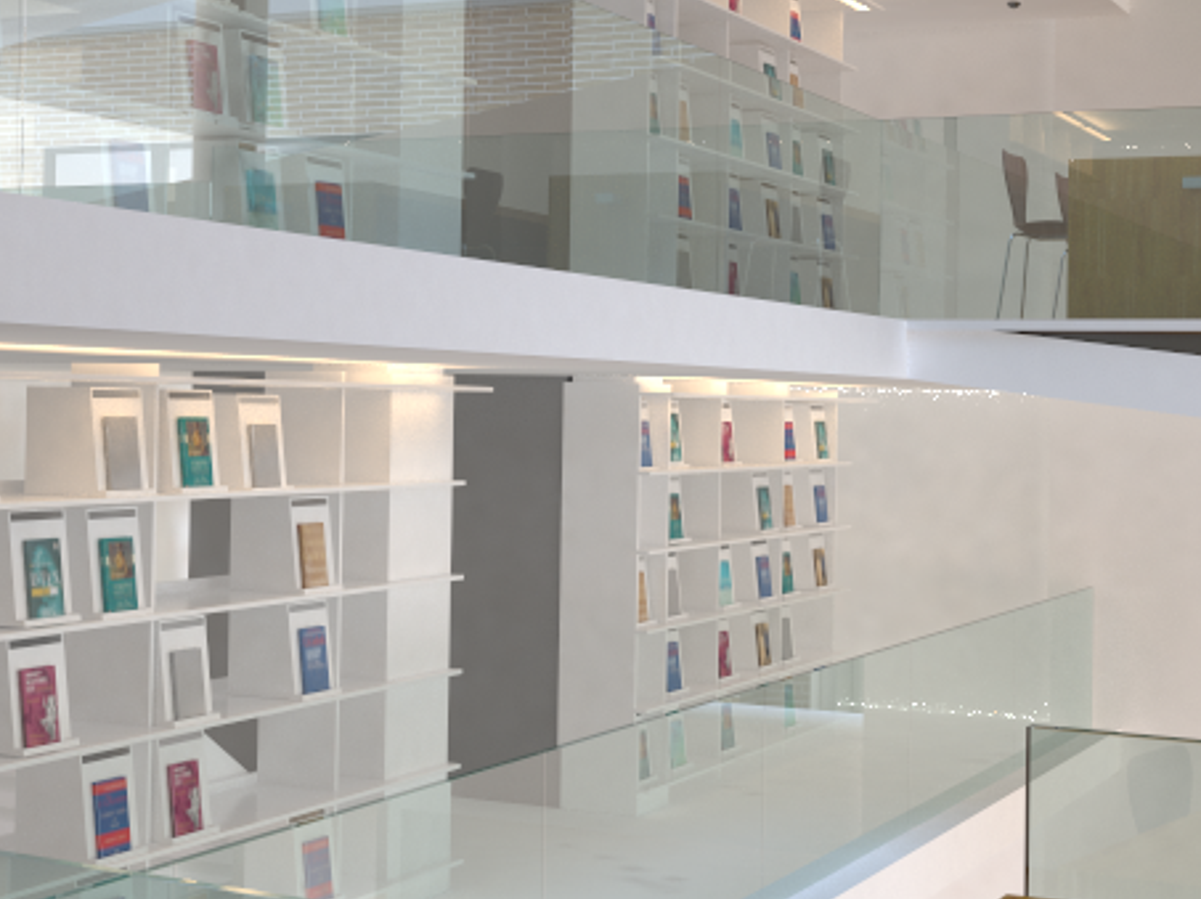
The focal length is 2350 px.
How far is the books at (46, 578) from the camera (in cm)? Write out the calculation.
Edge pixels: (40, 537), (46, 617)
Actual span ≈ 20.9 cm
Span in the image = sqrt((46 - 40)^2 + (617 - 537)^2) = 80 px
Distance = focal length * actual span / span in the image = 2350 * 20.9 / 80 = 613.9 cm
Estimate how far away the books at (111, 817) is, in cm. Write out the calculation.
Edge pixels: (108, 778), (114, 854)
Actual span ≈ 21.0 cm
Span in the image = sqrt((114 - 108)^2 + (854 - 778)^2) = 76 px
Distance = focal length * actual span / span in the image = 2350 * 21.0 / 76 = 649.3 cm
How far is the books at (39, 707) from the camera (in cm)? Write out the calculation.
Edge pixels: (36, 665), (42, 746)
Actual span ≈ 21.2 cm
Span in the image = sqrt((42 - 36)^2 + (746 - 665)^2) = 81 px
Distance = focal length * actual span / span in the image = 2350 * 21.2 / 81 = 615.1 cm
